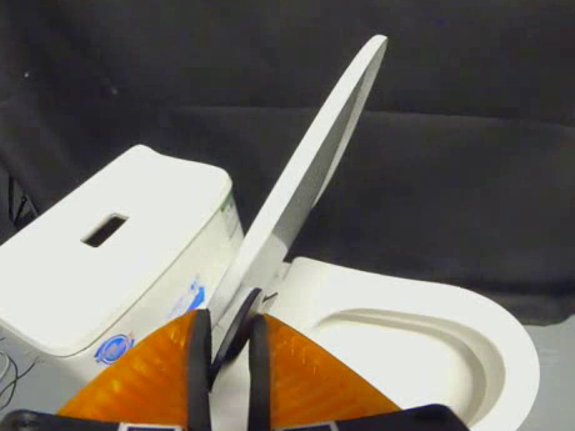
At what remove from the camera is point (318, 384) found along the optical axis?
10.5cm

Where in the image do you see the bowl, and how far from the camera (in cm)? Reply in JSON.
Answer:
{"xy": [420, 337], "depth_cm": 55.3}

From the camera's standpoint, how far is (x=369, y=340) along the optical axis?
567mm

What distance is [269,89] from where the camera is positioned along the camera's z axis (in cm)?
74.8

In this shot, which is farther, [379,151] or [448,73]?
[379,151]

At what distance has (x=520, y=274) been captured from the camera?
870 millimetres

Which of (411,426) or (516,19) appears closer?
(411,426)

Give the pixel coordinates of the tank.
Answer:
(100, 249)

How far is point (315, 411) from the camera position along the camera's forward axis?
0.092m

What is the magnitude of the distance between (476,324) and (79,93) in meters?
0.985

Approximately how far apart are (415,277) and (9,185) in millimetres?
1149

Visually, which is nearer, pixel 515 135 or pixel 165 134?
pixel 515 135

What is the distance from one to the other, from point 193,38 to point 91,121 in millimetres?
402

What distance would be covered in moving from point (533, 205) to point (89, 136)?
1.072 metres

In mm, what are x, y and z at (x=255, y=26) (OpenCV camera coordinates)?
(-50, -388, 665)

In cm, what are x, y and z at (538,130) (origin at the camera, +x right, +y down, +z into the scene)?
(46.9, -15.5, 64.3)

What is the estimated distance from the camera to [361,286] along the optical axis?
22.69 inches

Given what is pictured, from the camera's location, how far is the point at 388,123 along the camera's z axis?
727 mm

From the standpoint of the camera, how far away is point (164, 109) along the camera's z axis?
33.27 inches
